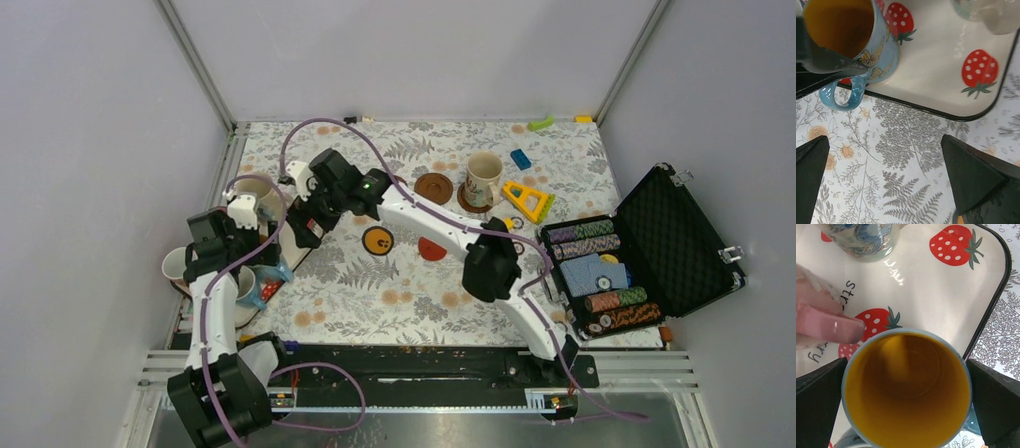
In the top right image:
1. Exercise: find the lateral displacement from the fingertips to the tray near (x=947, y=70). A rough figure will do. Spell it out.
right by eight centimetres
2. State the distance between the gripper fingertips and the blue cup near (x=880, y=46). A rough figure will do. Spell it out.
eleven centimetres
